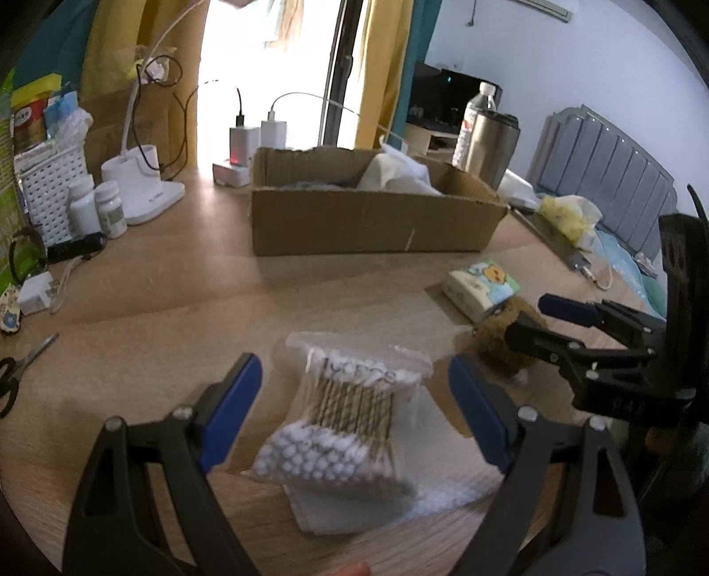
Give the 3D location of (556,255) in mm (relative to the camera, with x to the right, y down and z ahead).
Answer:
(321, -48, 338)

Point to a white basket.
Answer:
(49, 177)

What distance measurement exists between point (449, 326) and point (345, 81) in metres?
1.261

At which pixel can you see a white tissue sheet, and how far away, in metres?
[421, 492], 0.099 metres

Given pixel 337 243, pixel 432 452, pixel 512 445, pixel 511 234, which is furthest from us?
pixel 511 234

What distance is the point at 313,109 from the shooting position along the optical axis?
3.908ft

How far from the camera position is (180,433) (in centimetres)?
5.8

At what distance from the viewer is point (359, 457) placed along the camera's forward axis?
9.4 cm

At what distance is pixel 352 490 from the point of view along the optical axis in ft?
0.292

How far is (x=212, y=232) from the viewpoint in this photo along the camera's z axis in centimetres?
25.0

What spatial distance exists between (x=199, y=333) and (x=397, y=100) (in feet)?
3.822

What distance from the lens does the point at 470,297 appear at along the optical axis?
0.666 feet

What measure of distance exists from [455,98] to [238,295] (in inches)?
78.10

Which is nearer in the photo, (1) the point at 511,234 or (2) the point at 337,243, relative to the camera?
(2) the point at 337,243

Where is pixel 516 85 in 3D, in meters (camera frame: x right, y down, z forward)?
(1.231, -1.501, 1.329)

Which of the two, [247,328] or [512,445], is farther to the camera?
[247,328]

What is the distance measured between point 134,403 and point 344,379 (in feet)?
0.428

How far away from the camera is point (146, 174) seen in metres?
0.256

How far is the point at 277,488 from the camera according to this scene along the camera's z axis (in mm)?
103
